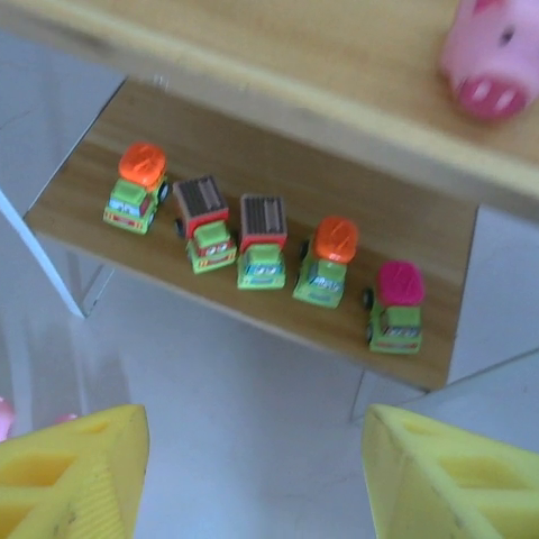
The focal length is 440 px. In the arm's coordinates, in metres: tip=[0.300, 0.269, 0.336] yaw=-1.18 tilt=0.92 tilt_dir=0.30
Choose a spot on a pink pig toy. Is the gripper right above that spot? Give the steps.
Pink pig toy: at (508, 47)
Going straight down, the gripper lands at: (212, 469)
Gap right in the image ≈ 0.060 m
Gap up in the image ≈ 0.088 m
Image right, in the arm's axes = (cos(yaw), sin(yaw)) = (cos(-1.18), sin(-1.18)) = (0.381, -0.925)
Image up, in the arm's axes = (-sin(yaw), cos(yaw)) = (0.925, 0.381)
Move = gap right × image right + gap up × image up = 0.060 × (0.381, -0.925) + 0.088 × (0.925, 0.381) = (0.104, -0.022) m
Target = tip + move = (0.300, 0.269) + (0.104, -0.022) = (0.404, 0.247) m
Length of the move = √(0.104² + (-0.022)²) = 0.106 m
Lined up (within 0.02 m)? 0.106 ≥ 0.02, so no
